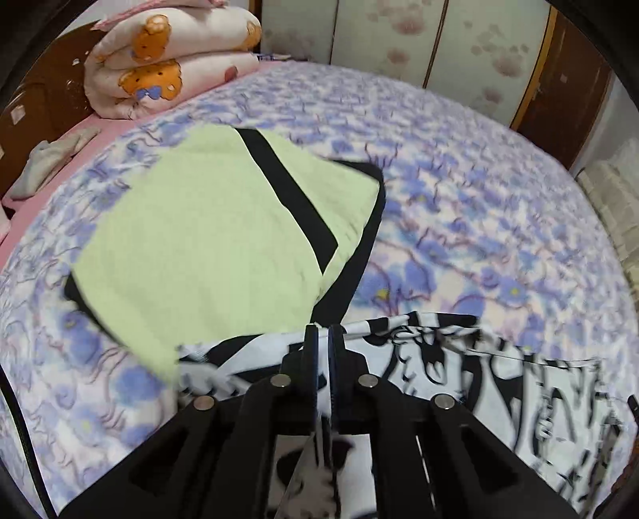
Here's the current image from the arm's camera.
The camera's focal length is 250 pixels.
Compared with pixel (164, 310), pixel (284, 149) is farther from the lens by twelve centimetres.
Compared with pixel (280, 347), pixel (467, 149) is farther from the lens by thirty-one centimetres.
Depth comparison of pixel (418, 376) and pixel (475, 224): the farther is pixel (475, 224).
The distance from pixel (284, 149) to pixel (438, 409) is twenty-nine centimetres.
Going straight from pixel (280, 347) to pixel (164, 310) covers nine centimetres.
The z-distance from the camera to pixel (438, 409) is six centimetres.
